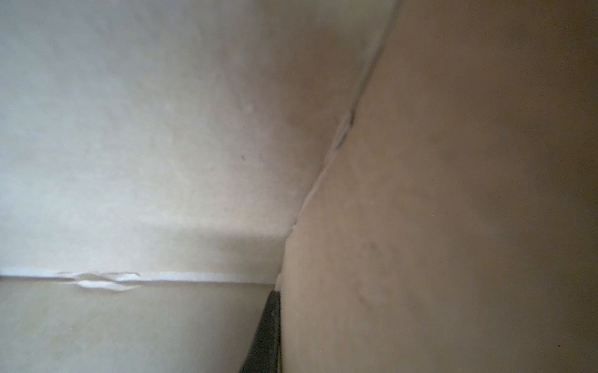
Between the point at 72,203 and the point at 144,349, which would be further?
the point at 144,349

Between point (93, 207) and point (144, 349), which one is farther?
point (144, 349)

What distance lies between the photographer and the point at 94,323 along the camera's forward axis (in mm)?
103

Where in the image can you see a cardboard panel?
[453,193]

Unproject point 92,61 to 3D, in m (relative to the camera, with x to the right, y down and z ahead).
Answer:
(-0.045, -0.027, 0.049)

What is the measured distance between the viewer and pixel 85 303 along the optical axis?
10.6 centimetres

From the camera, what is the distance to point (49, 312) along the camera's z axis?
101mm

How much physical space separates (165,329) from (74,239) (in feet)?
0.19

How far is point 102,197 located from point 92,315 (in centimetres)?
7.3

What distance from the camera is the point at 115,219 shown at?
0.275ft

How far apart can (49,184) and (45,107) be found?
0.03 meters

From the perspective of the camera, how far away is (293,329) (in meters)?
0.08

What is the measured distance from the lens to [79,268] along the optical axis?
0.351ft

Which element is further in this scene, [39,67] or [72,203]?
[72,203]

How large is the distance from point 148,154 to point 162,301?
0.289ft

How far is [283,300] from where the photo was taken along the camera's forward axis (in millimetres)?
92

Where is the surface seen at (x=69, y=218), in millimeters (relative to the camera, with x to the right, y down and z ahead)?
(-82, 13, 80)

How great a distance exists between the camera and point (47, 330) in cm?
9.8
